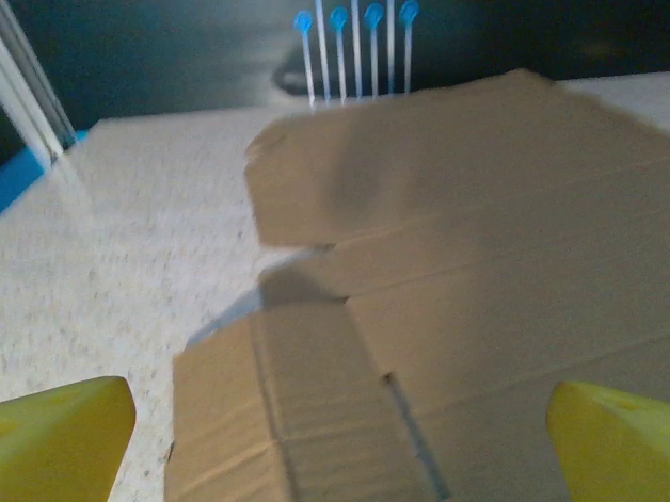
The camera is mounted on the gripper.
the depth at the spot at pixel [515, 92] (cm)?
approx. 45.1 centimetres
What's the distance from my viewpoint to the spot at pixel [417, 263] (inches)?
approx. 10.3 inches
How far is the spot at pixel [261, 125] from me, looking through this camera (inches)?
approx. 17.6 inches
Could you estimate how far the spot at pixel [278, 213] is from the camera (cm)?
approx. 31.7 centimetres
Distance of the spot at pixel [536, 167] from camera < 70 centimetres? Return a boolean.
true
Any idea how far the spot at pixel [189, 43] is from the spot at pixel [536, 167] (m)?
approx. 0.376 metres
